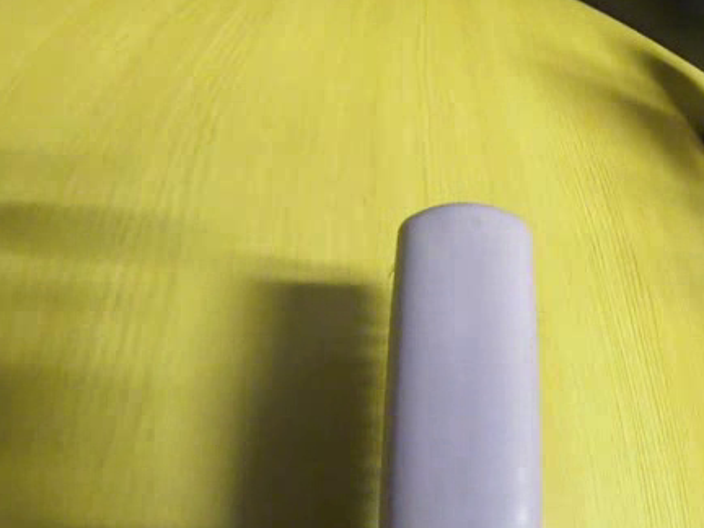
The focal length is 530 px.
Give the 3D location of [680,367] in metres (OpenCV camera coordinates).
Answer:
(0.182, 0.062, 0.243)

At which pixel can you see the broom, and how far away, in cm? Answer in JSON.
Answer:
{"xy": [463, 422], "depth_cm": 10.5}

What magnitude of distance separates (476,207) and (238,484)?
4.72 inches

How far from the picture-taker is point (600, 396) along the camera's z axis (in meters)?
0.212

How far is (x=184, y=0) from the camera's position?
27.4 cm

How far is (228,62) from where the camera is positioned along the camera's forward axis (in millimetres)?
253

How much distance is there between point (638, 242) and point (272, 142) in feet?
0.739

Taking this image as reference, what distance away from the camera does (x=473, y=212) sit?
13.5cm

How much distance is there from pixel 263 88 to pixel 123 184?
0.313 feet

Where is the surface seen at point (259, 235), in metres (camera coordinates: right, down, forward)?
(-0.037, -0.013, 0.206)

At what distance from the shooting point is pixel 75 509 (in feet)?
0.423

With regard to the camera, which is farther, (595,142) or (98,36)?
(595,142)

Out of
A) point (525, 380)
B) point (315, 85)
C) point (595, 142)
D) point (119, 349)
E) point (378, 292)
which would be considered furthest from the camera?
point (595, 142)

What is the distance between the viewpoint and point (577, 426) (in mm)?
198

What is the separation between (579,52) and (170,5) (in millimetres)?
365

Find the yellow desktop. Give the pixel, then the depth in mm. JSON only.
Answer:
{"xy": [145, 227], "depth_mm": 189}

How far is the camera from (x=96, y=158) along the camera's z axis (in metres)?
0.195

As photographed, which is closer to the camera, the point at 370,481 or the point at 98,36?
the point at 370,481

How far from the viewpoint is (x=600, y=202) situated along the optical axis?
29.7 cm
